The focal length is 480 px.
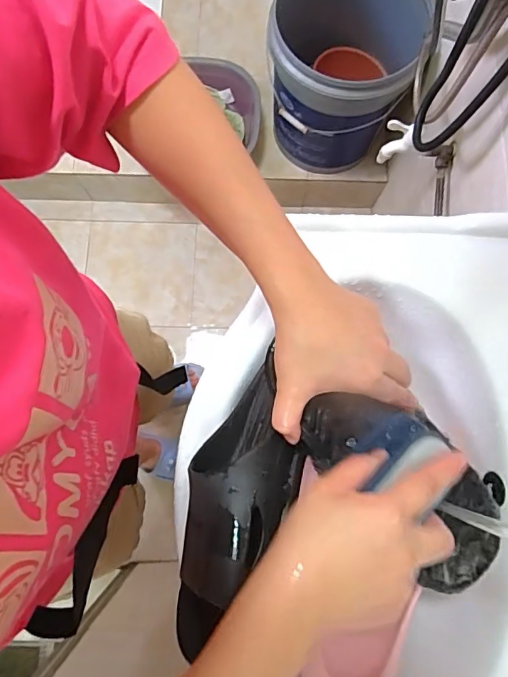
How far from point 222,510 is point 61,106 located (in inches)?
10.66

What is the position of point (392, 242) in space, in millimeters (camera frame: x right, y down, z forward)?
(136, -95, 460)

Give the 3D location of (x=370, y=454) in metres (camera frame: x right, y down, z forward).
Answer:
(0.078, 0.076, 0.323)

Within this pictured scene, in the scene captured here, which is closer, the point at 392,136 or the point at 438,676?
the point at 438,676

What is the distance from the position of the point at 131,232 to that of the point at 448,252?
1047 millimetres

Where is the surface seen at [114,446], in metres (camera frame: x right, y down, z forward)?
(-0.107, 0.082, 0.373)

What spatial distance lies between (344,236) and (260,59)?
1032 millimetres

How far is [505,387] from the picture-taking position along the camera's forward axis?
435 millimetres

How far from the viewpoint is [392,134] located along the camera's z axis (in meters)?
0.78

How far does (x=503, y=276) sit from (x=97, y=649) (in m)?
0.81

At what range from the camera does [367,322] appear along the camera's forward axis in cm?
33.1

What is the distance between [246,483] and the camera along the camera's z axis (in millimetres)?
343

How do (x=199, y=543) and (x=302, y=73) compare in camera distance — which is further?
(x=302, y=73)

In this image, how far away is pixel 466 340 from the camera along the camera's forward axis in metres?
0.45

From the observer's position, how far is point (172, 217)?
131.3cm

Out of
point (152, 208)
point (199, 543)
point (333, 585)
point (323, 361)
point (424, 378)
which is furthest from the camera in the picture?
point (152, 208)

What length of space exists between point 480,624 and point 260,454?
24.8 cm

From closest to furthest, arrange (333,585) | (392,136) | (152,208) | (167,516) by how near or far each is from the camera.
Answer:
(333,585) < (392,136) < (167,516) < (152,208)

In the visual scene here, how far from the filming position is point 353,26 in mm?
1027

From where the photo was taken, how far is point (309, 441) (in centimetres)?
35.7

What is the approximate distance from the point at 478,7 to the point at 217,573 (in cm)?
65.2

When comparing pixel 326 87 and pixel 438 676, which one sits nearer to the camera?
pixel 438 676

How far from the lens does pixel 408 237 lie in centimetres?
45.8
